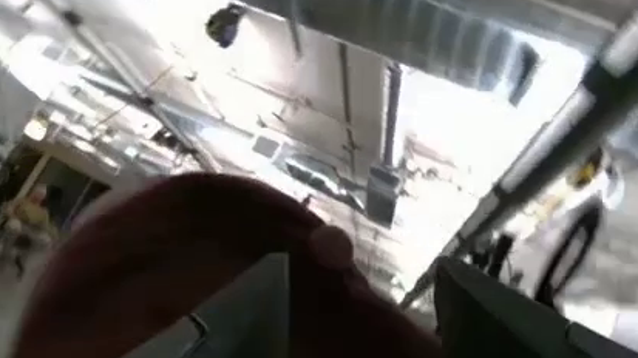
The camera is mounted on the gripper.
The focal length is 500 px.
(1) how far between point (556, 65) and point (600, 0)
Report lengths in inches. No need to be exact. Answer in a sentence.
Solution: Measured point to point, point (556, 65) and point (600, 0) are 12 in apart.
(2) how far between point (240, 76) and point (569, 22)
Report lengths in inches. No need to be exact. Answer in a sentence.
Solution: Measured point to point, point (240, 76) and point (569, 22) are 104 in apart.
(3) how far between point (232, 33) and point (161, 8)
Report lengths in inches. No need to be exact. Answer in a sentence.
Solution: Measured point to point, point (232, 33) and point (161, 8) are 22 in apart.
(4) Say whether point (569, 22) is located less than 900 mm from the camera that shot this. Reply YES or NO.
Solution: NO
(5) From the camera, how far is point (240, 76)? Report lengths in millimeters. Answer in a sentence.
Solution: The depth of point (240, 76) is 3957 mm.
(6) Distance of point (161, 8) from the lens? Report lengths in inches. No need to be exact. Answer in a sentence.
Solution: From the lens, point (161, 8) is about 140 in away.
